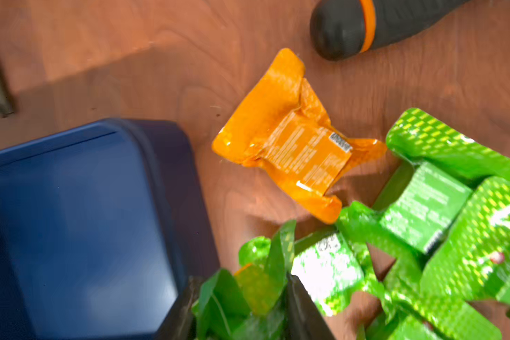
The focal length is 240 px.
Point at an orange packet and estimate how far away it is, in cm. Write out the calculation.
Position in the image: (279, 134)
Endpoints: (246, 96), (348, 170)
Apparent span = √((348 − 246)² + (170 − 96)²) = 126 px
True span ≈ 7.2 cm
Distance = focal length × true span / apparent span = 240 × 7.2 / 126 = 13.7 cm
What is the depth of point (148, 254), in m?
0.18
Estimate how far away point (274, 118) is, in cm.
14.1
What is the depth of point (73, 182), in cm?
18.6
